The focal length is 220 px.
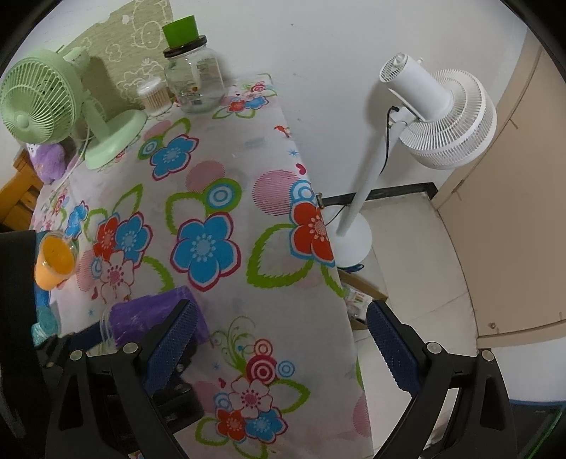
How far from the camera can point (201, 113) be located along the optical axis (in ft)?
1.057

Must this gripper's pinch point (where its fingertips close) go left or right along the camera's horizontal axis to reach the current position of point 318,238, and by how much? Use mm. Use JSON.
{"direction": "right", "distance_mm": 36}

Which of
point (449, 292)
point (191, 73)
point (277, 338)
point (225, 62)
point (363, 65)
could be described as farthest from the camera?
point (449, 292)

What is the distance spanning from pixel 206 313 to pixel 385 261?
0.949m

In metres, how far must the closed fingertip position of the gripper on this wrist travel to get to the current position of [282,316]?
0.068

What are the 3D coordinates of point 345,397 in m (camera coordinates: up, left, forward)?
(-0.143, -0.058, 0.155)

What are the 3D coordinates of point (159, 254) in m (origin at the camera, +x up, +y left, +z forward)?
(-0.015, 0.140, 0.221)

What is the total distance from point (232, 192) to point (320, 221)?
4.20 inches

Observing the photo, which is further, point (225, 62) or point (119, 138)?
point (225, 62)

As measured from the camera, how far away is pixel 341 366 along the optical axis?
16.8 centimetres

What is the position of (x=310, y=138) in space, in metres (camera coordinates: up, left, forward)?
(0.318, -0.090, 0.615)

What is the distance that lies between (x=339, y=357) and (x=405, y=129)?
1.685 ft

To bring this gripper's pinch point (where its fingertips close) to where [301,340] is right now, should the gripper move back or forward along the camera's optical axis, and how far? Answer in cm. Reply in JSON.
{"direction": "forward", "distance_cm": 5.1}

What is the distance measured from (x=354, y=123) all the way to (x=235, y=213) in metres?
0.553

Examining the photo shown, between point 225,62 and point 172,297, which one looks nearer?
point 172,297

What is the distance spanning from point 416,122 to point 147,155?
56.2cm

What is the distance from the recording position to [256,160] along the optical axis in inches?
10.38

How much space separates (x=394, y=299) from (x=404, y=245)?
282mm

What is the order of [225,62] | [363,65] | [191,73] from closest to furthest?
[191,73] < [225,62] < [363,65]

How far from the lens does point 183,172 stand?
0.874 feet

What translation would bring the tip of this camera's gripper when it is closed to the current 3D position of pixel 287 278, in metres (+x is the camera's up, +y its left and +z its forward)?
(0.001, -0.004, 0.074)

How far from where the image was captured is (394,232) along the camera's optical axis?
1007mm

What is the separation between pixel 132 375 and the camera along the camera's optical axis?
0.164 feet

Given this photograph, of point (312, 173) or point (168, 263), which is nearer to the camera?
point (168, 263)

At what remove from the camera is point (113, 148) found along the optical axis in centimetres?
30.2

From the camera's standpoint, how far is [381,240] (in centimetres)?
99.5

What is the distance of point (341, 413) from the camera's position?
0.149m
